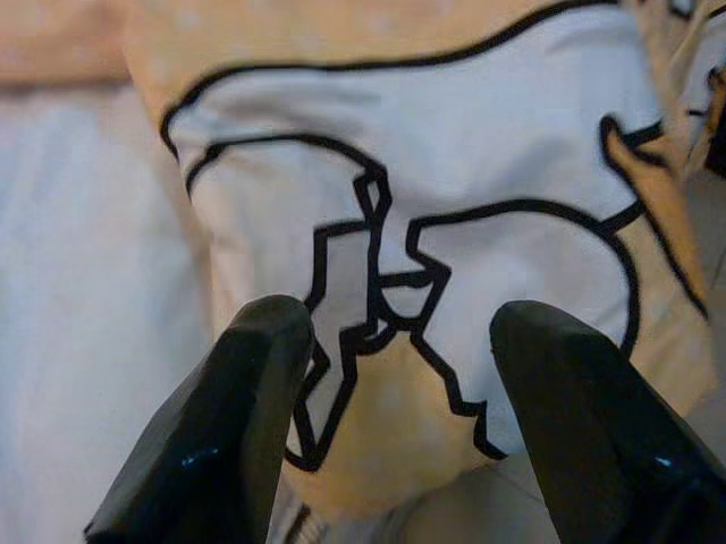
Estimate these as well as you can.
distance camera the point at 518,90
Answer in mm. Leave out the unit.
174
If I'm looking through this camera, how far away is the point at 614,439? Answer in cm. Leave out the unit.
6.1
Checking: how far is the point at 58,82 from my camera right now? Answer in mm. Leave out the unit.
220
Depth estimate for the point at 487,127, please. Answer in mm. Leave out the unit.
174
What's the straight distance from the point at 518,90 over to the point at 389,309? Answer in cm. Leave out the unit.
9.6
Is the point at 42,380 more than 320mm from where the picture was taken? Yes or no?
no
